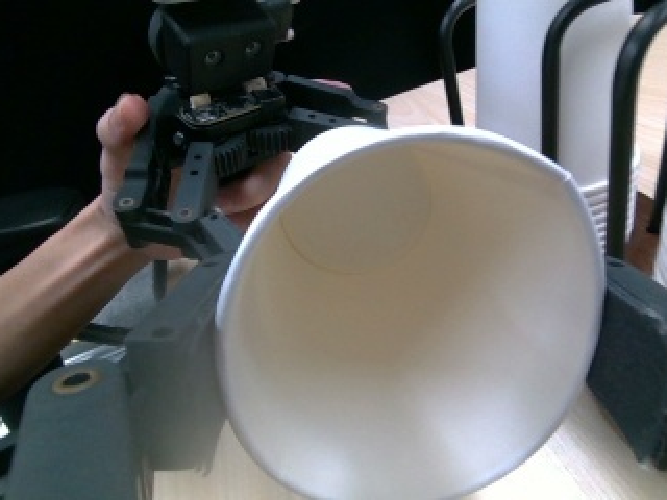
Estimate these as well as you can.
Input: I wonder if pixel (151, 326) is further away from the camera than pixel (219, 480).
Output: no
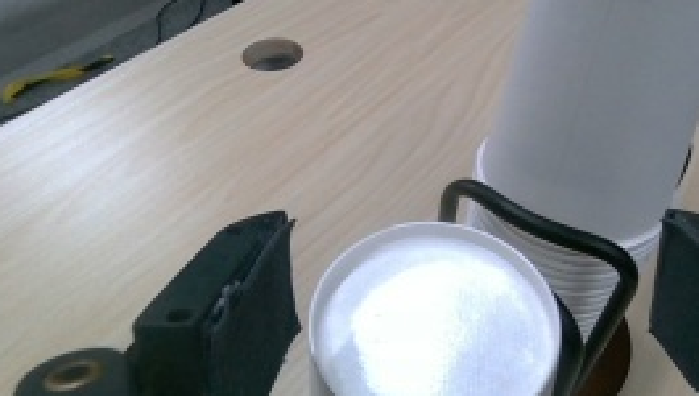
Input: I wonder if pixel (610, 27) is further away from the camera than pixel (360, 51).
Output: no
